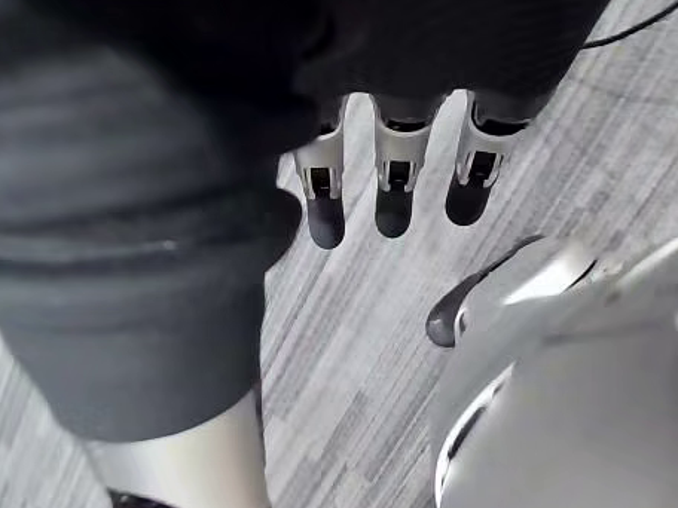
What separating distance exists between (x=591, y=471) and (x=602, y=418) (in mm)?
15

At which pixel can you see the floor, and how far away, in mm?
[363, 358], 628 mm

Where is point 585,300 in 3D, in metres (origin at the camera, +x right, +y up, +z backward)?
(0.069, -0.013, -0.120)

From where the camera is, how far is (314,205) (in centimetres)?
18.1

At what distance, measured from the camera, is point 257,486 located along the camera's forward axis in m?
0.067

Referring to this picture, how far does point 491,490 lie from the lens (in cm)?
13.1

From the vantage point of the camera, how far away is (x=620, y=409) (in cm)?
10.8

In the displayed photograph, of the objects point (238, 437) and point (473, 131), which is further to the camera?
point (473, 131)

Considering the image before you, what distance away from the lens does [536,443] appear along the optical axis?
0.409 ft

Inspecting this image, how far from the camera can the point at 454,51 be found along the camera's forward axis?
81 millimetres

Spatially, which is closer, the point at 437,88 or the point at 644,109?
the point at 437,88

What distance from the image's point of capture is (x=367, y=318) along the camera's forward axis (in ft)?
2.056

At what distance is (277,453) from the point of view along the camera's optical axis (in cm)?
68.0

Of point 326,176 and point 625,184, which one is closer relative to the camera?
point 326,176

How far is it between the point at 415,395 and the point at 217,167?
1.966ft

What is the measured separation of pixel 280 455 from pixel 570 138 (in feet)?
1.972

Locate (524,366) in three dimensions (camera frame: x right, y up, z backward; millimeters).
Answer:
(65, -40, -150)

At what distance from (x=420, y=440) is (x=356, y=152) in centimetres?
41.1
